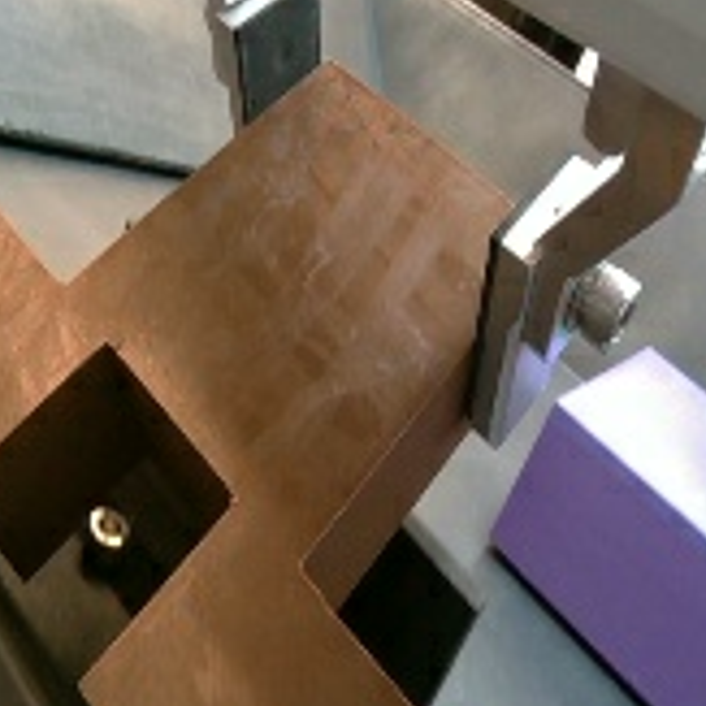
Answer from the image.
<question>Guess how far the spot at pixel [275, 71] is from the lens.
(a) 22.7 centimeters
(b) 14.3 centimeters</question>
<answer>b</answer>
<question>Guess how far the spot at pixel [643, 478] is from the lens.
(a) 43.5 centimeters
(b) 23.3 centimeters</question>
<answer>b</answer>
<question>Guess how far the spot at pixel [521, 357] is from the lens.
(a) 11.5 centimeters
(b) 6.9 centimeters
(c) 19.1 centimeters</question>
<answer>a</answer>
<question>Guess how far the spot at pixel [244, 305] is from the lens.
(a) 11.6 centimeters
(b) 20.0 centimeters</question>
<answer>a</answer>
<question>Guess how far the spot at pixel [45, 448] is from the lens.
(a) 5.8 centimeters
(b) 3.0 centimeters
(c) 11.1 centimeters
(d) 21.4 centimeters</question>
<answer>c</answer>
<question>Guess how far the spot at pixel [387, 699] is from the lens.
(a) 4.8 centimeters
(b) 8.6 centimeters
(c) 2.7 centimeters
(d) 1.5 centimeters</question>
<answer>b</answer>
